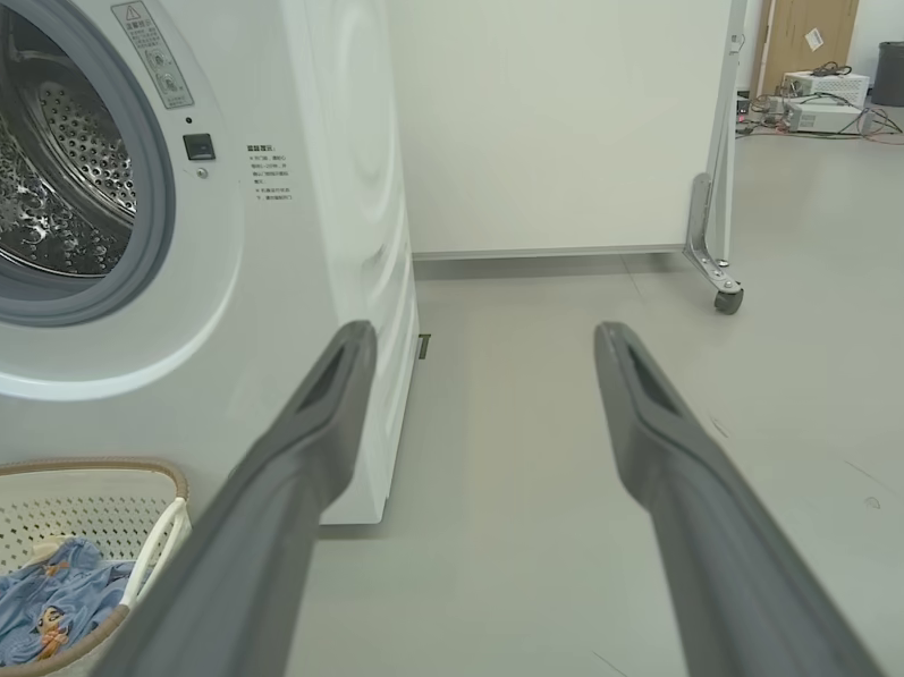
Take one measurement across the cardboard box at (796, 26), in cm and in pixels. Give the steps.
Actual size ~ 46.8 cm
Edge pixels: (760, 21), (851, 35)
Size in the image = sqrt((851 - 760)**2 + (35 - 21)**2) = 92 px
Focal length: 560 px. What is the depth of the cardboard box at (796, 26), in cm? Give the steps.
Depth = focal length * actual size / size in the image = 560 * 46.8 / 92 = 284.9 cm
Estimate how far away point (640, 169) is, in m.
1.13
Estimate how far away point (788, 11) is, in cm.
267.3
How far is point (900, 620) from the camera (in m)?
0.56
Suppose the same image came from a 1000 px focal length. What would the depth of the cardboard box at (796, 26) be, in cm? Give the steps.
Depth = focal length * actual size / size in the image = 1000 * 46.8 / 92 = 508.7 cm
